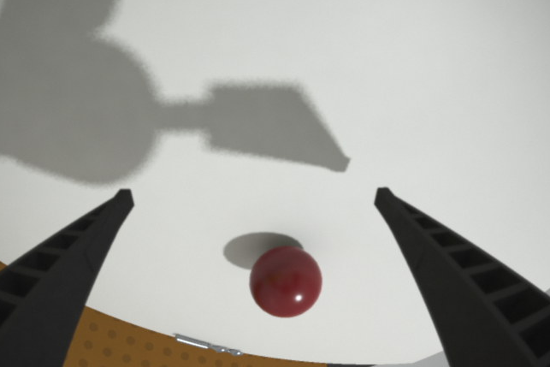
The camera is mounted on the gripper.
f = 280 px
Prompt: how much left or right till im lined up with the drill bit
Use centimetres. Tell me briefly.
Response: Close to 5.8 cm to the left.

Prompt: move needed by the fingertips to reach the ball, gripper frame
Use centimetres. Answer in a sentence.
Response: The fingertips need to go 1.5 cm to the right, 4.8 cm down and 0.3 cm forward.

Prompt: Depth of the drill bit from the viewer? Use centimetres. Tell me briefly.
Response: 28.3 cm from the camera.

